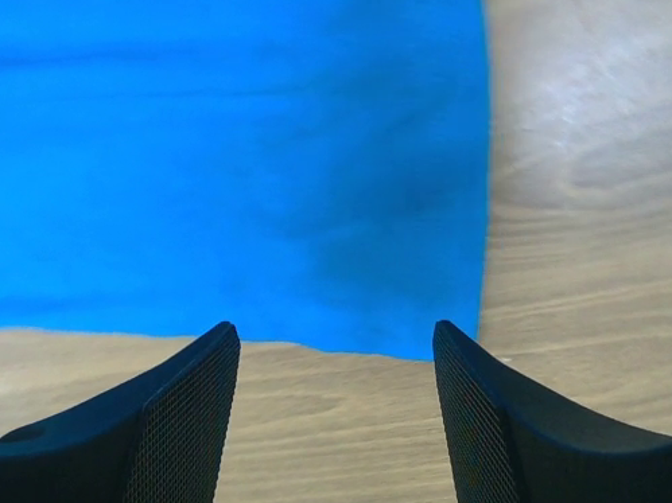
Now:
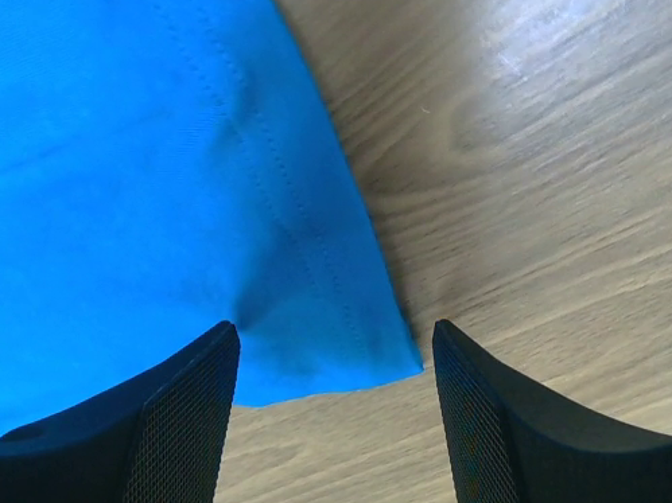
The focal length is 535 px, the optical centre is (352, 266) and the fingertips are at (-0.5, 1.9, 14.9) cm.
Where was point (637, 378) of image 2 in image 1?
[643, 415]
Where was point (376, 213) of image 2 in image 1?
[493, 215]
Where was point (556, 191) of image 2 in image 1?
[634, 238]
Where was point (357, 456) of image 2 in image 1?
[385, 423]
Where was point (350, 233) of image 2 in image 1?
[467, 226]
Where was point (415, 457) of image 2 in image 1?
[433, 438]
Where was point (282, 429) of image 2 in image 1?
[332, 380]
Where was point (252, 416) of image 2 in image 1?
[313, 361]
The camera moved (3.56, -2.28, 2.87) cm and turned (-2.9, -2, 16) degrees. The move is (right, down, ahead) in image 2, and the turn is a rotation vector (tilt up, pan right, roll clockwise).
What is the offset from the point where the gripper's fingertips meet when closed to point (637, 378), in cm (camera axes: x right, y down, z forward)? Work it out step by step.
In image 1: (643, 415)
Lens distortion: small
Without the rotation = (643, 415) rotated by (2.9, 2, -16) degrees = (691, 300)
Shift in y = 300 - 378 = -78 px
Pixels from centre = 300 - 266 = 34 px
Depth = (focal length * move down - pixels from centre * move ahead) / shift = (535 * (-2.28) - 34 * 2.87) / (-78) = (-1219.8 - 97.58) / (-78) = -1317.38 / (-78) = 16.9 cm
Right of the camera = (x - centre x) * depth / focal length = (637 - 352) * 16.9 / 535 = 9.0 cm
Down from the camera = (y - centre y) * depth / focal length = (378 - 266) * 16.9 / 535 = 3.5 cm
Offset = (right, down, depth) - fingertips = (9.0, 3.5, 16.9) - (-0.5, 1.9, 14.9) = (9.5, 1.6, 2.0) cm
Is that point where the fingertips would close? no
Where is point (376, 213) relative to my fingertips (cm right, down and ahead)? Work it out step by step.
In image 1: (493, 215)
Lens distortion: small
Without the rotation = (493, 215) rotated by (2.9, 2, -16) degrees = (490, 147)
Shift in x = 490 - 376 = 114 px
Pixels from centre = 490 - 352 = 138 px
Depth = (focal length * move right - pixels from centre * move ahead) / shift = (535 * 3.56 - 138 * 2.87) / 114 = (1904.6 - 396.06) / 114 = 1508.54 / 114 = 13.2 cm
Right of the camera = (x - centre x) * depth / focal length = (376 - 352) * 13.2 / 535 = 0.6 cm
Down from the camera = (y - centre y) * depth / focal length = (213 - 266) * 13.2 / 535 = -1.3 cm
Offset = (right, down, depth) - fingertips = (0.6, -1.3, 13.2) - (-0.5, 1.9, 14.9) = (1.1, -3.2, -1.7) cm
Is that point where the fingertips would close? no
